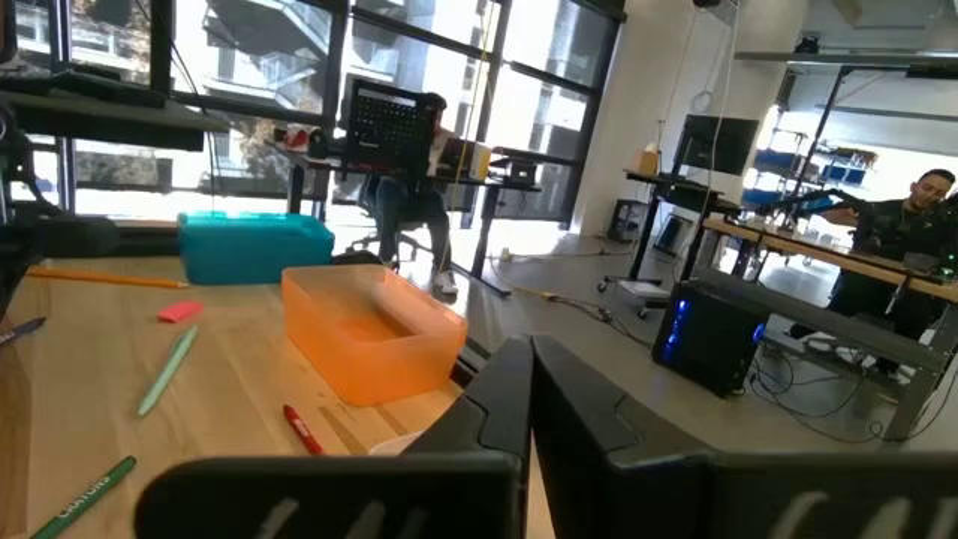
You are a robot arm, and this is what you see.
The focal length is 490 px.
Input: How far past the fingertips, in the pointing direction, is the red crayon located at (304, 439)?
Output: 0.203 m
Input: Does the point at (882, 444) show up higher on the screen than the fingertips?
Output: no
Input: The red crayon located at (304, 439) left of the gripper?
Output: yes
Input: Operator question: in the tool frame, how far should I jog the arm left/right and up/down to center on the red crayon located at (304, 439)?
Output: 0.152 m left, 0.194 m down
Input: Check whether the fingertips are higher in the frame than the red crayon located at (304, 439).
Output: yes
